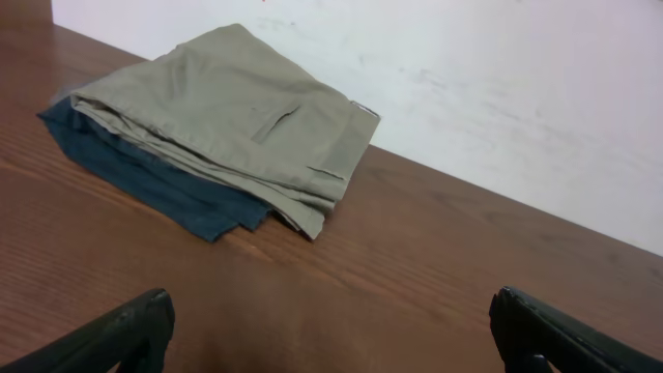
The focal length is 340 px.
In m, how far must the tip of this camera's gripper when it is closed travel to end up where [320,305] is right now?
0.205

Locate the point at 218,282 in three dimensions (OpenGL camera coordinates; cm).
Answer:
(-9.4, -7.7, -27.1)

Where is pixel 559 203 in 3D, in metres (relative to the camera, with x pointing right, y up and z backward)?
(0.415, -0.030, -0.613)

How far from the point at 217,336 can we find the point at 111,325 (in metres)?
0.186

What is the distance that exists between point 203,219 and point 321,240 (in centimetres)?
12.0

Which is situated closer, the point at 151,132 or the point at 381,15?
the point at 151,132

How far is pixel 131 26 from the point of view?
541 millimetres

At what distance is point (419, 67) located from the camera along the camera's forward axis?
0.522 meters

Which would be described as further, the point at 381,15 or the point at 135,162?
the point at 381,15

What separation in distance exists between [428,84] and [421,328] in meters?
0.377

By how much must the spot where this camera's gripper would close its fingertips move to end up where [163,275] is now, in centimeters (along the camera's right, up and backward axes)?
(-13.2, -3.4, -16.4)

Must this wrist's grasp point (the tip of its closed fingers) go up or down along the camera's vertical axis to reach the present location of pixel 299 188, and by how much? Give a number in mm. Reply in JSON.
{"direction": "up", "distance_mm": 33}

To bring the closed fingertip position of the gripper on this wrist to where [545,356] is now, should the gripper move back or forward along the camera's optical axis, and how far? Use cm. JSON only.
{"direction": "back", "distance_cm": 2.3}

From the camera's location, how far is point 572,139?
0.551 metres

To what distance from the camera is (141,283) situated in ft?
0.813

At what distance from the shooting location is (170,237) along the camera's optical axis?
0.290 m

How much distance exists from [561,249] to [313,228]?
427 mm

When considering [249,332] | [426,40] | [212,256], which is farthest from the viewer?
[426,40]

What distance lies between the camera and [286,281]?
0.972 feet

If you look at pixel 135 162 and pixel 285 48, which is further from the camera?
pixel 285 48

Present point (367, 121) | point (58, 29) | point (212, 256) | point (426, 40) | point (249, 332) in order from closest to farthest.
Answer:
point (249, 332), point (212, 256), point (367, 121), point (426, 40), point (58, 29)

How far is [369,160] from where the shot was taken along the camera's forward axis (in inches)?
21.49

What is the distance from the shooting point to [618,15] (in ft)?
1.505

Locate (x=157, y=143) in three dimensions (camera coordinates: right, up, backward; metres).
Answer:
(-0.167, 0.041, -0.317)

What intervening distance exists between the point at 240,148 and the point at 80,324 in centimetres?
18.5

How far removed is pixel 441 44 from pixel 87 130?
0.465 m

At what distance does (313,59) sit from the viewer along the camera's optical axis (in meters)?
0.533
